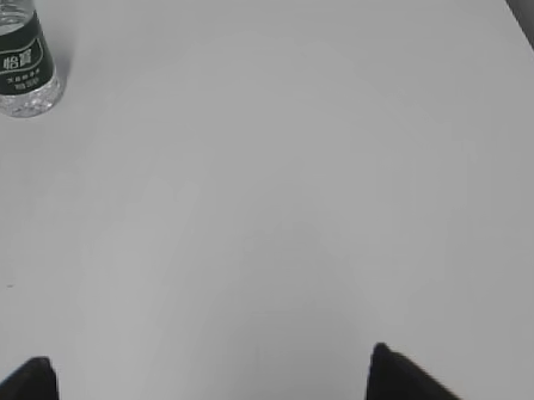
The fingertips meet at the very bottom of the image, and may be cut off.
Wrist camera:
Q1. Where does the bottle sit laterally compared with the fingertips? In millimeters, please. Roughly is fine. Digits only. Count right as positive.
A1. -145

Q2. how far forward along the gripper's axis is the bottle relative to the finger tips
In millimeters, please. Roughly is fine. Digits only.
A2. 380

